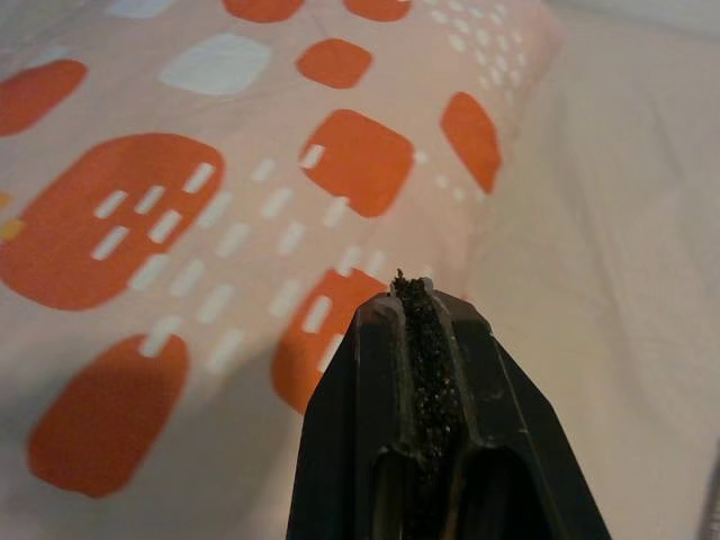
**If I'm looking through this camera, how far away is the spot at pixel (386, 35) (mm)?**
227

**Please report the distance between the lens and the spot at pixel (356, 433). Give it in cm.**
6

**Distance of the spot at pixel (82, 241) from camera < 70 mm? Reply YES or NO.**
NO

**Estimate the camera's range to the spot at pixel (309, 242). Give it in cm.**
17

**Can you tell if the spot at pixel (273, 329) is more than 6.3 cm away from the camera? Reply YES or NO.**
YES

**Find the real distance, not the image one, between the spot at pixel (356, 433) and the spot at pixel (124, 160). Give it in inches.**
6

